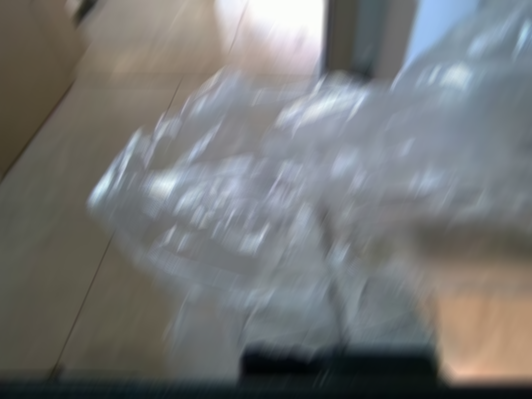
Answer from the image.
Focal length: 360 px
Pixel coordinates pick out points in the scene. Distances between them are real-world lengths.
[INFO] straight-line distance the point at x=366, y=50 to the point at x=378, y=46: 13.4 cm.
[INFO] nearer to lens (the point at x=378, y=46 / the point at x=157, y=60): The point at x=378, y=46.
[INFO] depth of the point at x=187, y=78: 134.0 cm.
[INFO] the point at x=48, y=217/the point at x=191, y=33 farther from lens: The point at x=191, y=33.
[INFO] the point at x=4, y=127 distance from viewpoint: 106.3 cm.
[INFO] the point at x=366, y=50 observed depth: 114.4 cm.
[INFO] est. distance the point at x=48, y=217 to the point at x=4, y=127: 33.0 cm.
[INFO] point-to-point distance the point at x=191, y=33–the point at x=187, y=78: 34.9 cm.
